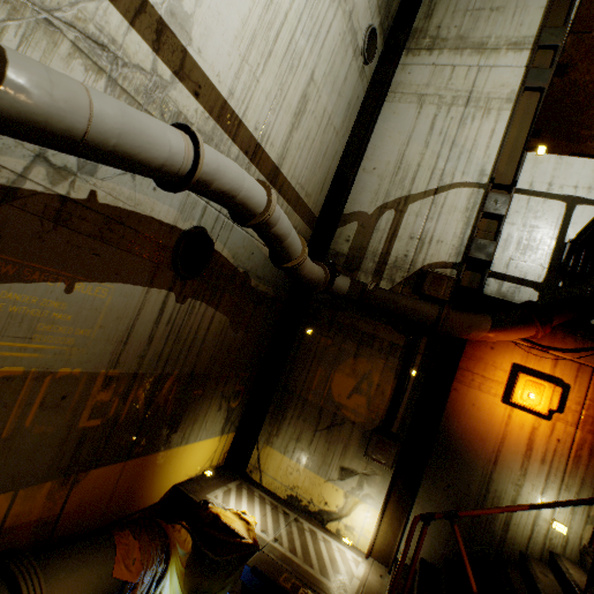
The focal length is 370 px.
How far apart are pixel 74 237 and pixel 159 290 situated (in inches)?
59.9

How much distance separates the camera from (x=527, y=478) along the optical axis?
275 inches

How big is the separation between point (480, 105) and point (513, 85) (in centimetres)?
76

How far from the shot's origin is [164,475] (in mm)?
6703

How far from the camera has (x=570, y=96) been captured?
13.2 feet

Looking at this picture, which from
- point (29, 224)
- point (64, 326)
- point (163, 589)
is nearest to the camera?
point (29, 224)

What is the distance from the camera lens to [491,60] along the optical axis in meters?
8.55

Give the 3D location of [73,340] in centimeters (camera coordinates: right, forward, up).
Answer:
(-258, 413, -49)

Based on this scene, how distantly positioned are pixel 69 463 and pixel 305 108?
22.7 feet

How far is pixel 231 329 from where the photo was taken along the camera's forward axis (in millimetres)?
7132

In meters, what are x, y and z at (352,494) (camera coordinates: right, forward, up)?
(1.09, 7.88, -3.96)

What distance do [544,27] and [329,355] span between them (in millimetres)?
8666

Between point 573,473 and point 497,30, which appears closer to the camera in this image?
point 573,473

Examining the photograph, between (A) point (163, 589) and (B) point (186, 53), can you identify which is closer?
(B) point (186, 53)

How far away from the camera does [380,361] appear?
8.17m

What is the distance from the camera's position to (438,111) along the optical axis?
28.7 ft

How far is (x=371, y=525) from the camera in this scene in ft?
25.2

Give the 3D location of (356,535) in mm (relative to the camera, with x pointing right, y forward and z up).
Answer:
(1143, 7724, -4658)

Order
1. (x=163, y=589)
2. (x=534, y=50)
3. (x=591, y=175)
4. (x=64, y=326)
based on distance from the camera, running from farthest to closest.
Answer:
(x=534, y=50)
(x=591, y=175)
(x=163, y=589)
(x=64, y=326)

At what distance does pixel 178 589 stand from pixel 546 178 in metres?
9.78

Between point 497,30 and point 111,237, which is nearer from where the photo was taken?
point 111,237

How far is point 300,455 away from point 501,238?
626 centimetres

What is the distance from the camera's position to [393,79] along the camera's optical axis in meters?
9.32
